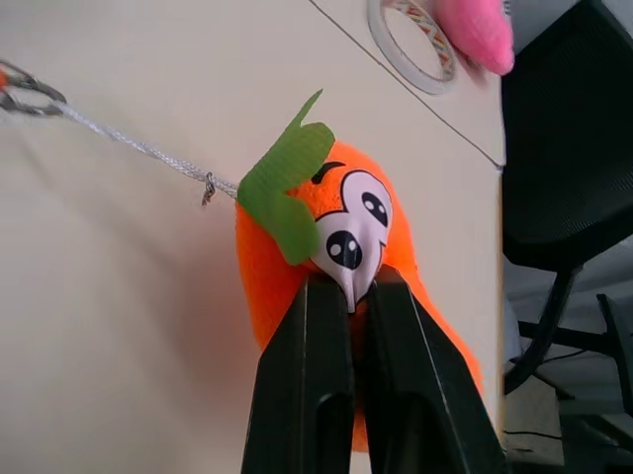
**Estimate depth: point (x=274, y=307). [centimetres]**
I'd say 9.2 centimetres.

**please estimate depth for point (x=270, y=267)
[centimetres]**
Roughly 9.2 centimetres.

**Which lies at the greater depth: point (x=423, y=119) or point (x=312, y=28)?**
Looks like point (x=423, y=119).

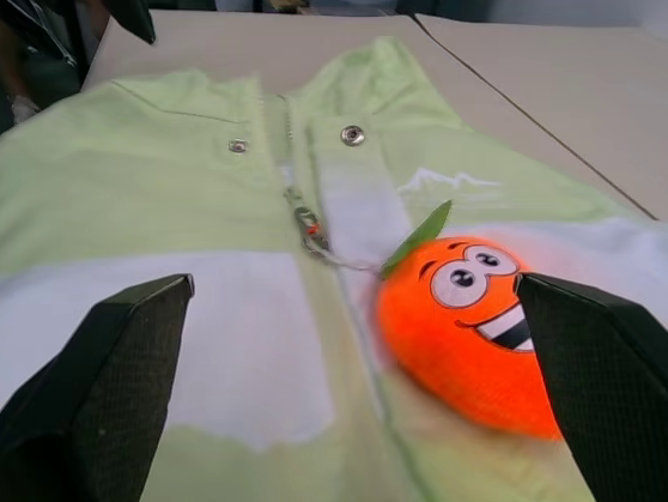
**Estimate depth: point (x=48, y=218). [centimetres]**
I'd say 23.1 centimetres.

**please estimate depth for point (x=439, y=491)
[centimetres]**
Roughly 15.7 centimetres.

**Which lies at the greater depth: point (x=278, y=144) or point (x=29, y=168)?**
Looks like point (x=278, y=144).

